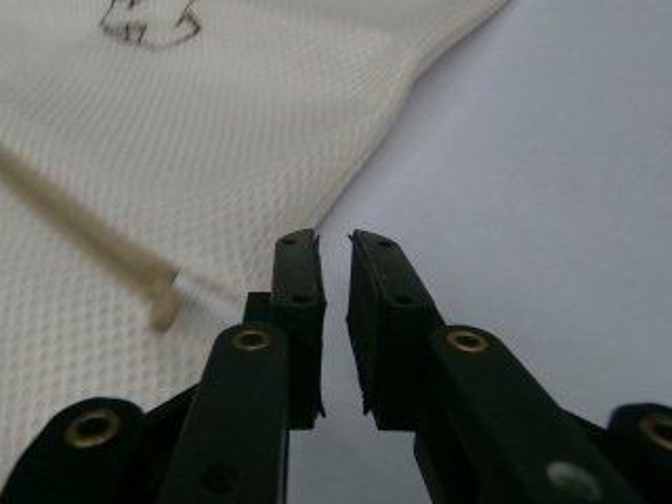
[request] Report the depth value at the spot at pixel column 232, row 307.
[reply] 4 inches
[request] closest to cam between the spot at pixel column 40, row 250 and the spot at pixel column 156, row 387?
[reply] the spot at pixel column 156, row 387
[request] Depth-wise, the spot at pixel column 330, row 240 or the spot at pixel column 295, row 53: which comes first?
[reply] the spot at pixel column 330, row 240
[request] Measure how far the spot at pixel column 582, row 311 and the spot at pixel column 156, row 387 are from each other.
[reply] 5 inches
